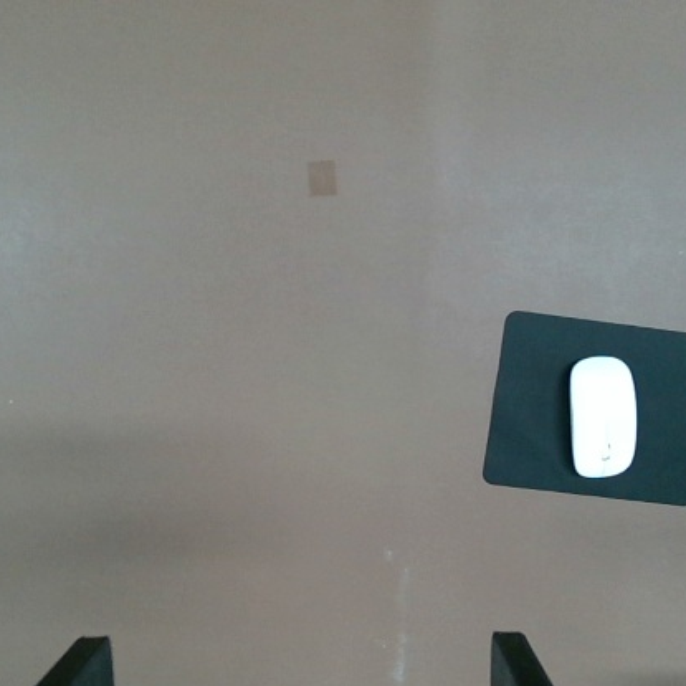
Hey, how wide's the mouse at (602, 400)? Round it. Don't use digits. Six centimetres.
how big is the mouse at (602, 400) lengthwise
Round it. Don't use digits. Eleven centimetres.
